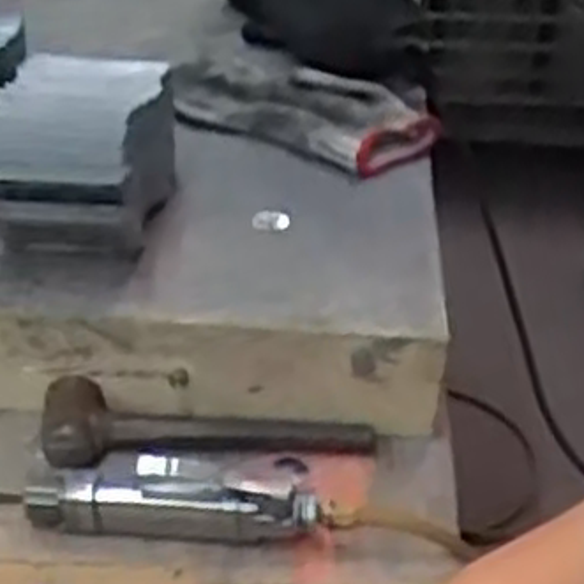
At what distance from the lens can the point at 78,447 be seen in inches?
26.08

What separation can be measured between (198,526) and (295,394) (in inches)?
3.99

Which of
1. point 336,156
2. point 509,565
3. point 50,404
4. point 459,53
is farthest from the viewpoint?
point 459,53

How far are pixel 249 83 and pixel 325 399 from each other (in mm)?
277

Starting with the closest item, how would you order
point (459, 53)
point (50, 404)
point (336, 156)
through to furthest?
point (50, 404) → point (336, 156) → point (459, 53)

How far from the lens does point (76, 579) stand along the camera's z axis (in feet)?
1.96

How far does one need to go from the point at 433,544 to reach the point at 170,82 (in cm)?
31.6

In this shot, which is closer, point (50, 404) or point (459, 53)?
point (50, 404)

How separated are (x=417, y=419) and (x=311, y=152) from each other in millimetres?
218

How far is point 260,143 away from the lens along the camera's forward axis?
2.754 feet

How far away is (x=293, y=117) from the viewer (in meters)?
0.85

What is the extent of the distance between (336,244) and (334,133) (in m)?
0.10

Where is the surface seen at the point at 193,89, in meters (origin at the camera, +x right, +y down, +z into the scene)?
(-0.069, -0.138, 0.856)

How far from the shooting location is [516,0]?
200.2 cm

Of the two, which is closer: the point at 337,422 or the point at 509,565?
the point at 509,565

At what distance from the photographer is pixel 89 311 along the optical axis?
0.69m

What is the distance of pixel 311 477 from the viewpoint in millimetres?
680

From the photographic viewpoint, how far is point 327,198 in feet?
2.59

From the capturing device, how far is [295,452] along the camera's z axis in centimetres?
68.5

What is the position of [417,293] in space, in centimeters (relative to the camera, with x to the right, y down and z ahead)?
(7.0, 0.2, 69.8)

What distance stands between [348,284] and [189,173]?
5.72 inches

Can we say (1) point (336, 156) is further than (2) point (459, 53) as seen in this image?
No

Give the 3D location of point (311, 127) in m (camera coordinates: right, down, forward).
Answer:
(0.012, -0.108, 0.837)
